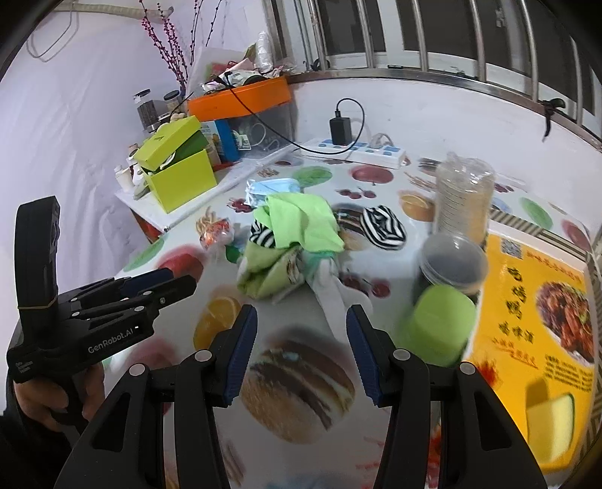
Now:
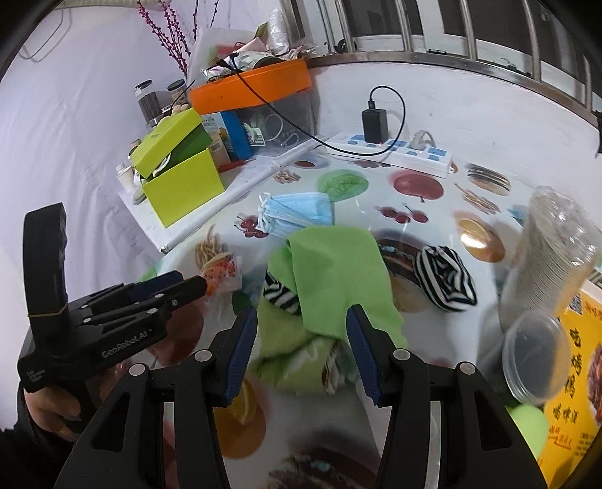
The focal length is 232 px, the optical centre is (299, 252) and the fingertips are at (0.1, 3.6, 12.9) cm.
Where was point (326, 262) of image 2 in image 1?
[294, 211]
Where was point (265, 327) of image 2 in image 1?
[250, 255]
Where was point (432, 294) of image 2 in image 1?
[371, 236]
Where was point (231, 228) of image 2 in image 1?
[224, 207]
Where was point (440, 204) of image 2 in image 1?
[388, 186]
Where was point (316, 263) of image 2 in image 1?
[287, 212]
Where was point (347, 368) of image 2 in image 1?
[307, 271]
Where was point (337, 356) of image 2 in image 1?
[297, 256]
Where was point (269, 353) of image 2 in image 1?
[253, 269]
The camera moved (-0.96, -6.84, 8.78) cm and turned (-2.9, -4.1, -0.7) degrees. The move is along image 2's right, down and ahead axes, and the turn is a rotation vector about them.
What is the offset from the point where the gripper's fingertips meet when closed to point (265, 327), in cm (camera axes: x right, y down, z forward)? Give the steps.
In image 1: (250, 255)
Lens distortion: small
Corrected for the turn = (250, 255) rotated by (2.9, 4.1, 0.7) degrees = (267, 243)
Shift in y = 243 − 327 = -84 px
Pixels from centre = 243 − 252 = -9 px
Depth = (focal length × move down − pixels from centre × move ahead) ÷ shift = (232 × (-6.84) − (-9) × 8.78) ÷ (-84) = (-1586.88 − (-79.02)) ÷ (-84) = -1507.86 ÷ (-84) = 18.0 cm
Right of the camera ≈ -2.8 cm
Down from the camera ≈ 6.0 cm
Offset = (right, down, depth) − fingertips = (-2.8, 6.0, 18.0) − (0.1, 3.6, 12.9) = (-2.9, 2.4, 5.1) cm
Between the fingers? no
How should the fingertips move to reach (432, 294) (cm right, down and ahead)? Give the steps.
In image 1: (371, 236)
Lens distortion: too large to triangulate
Depth by eye ≈ 17.8 cm
Right of the camera ≈ 11.7 cm
Down from the camera ≈ 3.7 cm
Offset = (right, down, depth) − fingertips = (11.7, 3.7, 17.8) − (0.1, 3.6, 12.9) = (11.6, 0.1, 4.9) cm
Between the fingers? no
